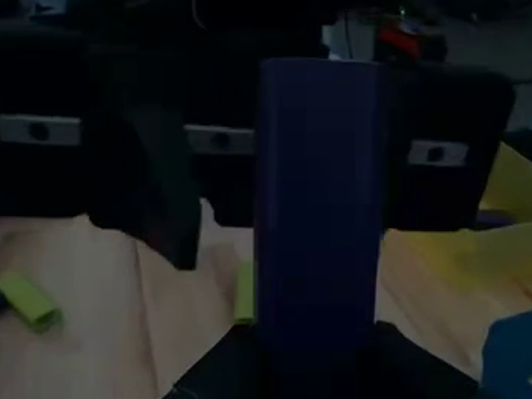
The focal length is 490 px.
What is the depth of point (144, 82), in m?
0.148
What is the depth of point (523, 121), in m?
2.529
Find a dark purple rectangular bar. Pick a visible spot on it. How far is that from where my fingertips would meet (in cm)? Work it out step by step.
Where the fingertips would meet: pixel (310, 344), depth ≈ 10.9 cm
Dark purple rectangular bar: pixel (324, 108), depth ≈ 9.0 cm
Forward = object depth - fingertip depth = 9.0 - 10.9 = -1.9 cm
Right of the fingertips ≈ 0.1 cm
Down from the fingertips ≈ -4.7 cm
Straight-line distance = sqrt(forward^2 + right^2 + down^2) = sqrt((-1.9)^2 + 0.1^2 + (-4.7)^2) = 5.1 cm
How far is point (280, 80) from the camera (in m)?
0.089
